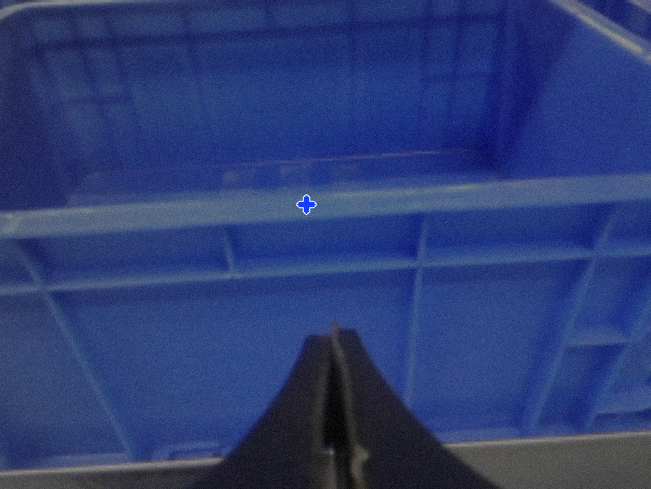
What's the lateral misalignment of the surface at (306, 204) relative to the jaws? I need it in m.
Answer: left by 0.007 m
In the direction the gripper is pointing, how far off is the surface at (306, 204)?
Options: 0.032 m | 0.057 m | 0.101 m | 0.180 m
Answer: 0.057 m
